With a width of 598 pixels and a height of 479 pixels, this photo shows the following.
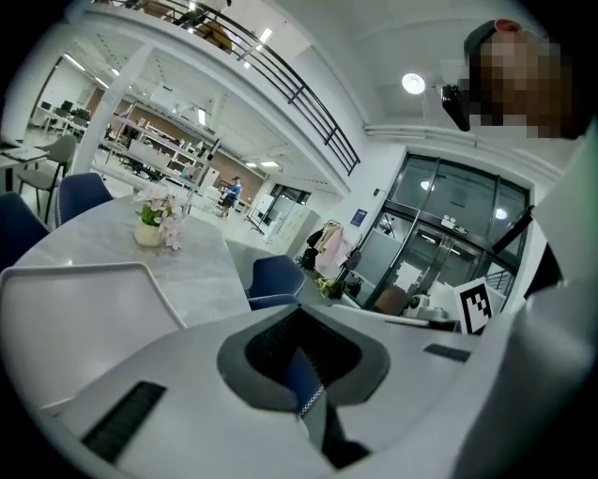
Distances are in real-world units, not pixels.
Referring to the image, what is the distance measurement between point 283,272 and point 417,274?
10.255 ft

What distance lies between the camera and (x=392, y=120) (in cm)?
308.9

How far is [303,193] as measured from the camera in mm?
5544

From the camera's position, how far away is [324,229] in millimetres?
3469

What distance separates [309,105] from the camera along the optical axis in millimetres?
2354

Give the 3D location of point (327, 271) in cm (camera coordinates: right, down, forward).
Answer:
(70.9, 81.8, 349.1)

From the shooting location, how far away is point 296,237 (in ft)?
13.622

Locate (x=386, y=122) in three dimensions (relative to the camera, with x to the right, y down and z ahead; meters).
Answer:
(2.717, -3.598, 3.226)

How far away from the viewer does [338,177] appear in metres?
3.504

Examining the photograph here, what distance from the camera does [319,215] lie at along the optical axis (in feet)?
14.462

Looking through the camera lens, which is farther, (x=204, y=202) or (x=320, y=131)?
(x=204, y=202)

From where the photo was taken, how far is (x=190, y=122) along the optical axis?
55.72 inches

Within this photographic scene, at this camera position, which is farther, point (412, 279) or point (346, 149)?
point (346, 149)

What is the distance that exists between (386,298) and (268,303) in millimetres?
3124

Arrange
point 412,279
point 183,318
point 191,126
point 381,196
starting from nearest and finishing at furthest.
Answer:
point 183,318 < point 191,126 < point 412,279 < point 381,196

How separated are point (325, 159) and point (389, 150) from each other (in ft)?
7.083

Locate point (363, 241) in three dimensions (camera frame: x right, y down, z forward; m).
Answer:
(1.662, 0.064, 3.467)

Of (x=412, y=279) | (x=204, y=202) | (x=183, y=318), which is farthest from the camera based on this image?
(x=204, y=202)

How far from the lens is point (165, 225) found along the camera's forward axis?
0.342 metres

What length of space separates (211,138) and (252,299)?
96.67 inches

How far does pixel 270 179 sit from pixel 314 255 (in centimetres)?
433.6

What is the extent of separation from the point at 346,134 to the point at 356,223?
97.46 inches

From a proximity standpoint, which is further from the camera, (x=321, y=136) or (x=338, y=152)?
(x=338, y=152)
